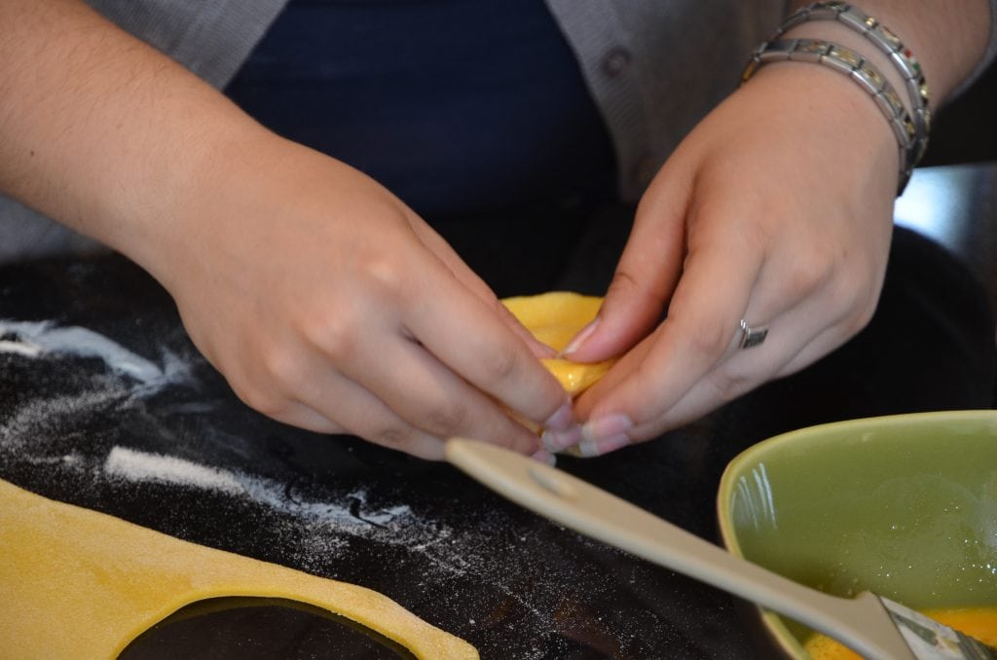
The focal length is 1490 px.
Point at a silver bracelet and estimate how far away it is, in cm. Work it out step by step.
Pixel: (857, 75)
Edge pixels: (771, 41), (914, 134)
Span in pixels = √((914 - 771)² + (134 - 41)²) = 171 px
Real span ≈ 6.0 cm
Depth = focal length × real span / span in pixels = 1490 × 6.0 / 171 = 52.3 cm
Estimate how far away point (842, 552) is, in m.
0.422
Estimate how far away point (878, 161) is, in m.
0.512
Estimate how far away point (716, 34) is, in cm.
70.9
